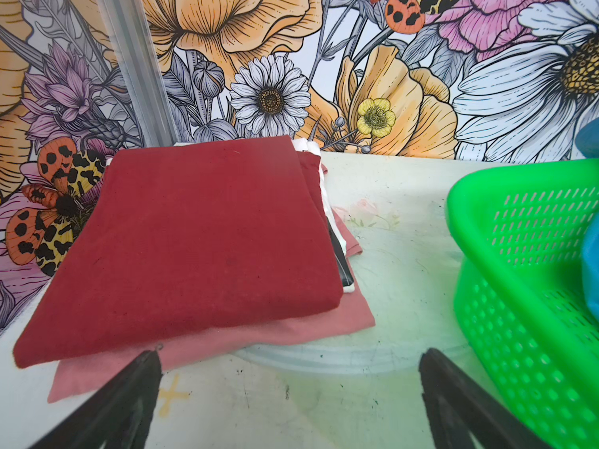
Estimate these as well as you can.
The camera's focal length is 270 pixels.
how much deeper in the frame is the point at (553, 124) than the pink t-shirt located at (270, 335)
203 mm.
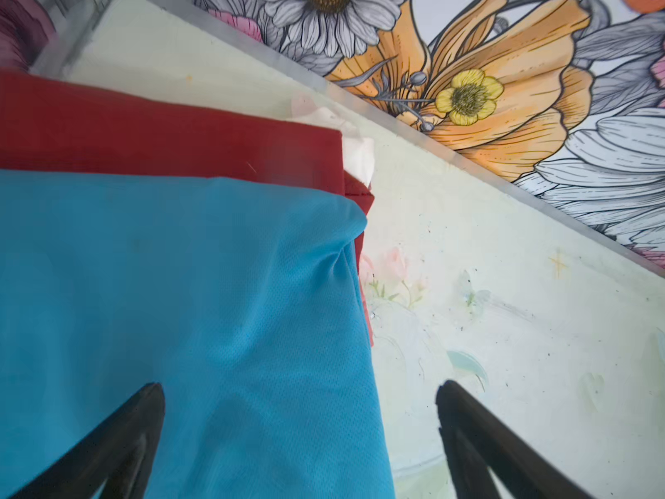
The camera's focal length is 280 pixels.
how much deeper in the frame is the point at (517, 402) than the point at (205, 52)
84 mm.
